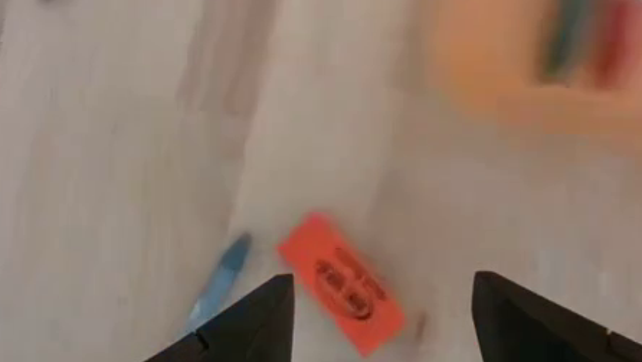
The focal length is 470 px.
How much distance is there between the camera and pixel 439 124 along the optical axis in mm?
157

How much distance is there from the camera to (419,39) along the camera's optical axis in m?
0.158

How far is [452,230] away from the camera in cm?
15.6

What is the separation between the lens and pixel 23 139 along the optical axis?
0.562ft

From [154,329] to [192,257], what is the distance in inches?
1.17

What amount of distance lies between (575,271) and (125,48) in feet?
0.565

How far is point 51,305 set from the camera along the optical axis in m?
0.170

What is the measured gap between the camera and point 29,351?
17.0 cm

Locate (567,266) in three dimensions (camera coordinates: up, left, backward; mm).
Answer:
(-29, -83, -152)

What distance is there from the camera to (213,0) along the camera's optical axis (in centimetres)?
16.5

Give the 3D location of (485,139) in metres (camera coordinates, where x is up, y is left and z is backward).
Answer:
(0.014, -0.055, -0.155)

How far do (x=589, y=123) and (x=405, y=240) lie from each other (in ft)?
0.237

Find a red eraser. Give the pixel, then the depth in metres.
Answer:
(338, 281), 0.159 metres

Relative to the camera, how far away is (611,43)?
5.98 inches
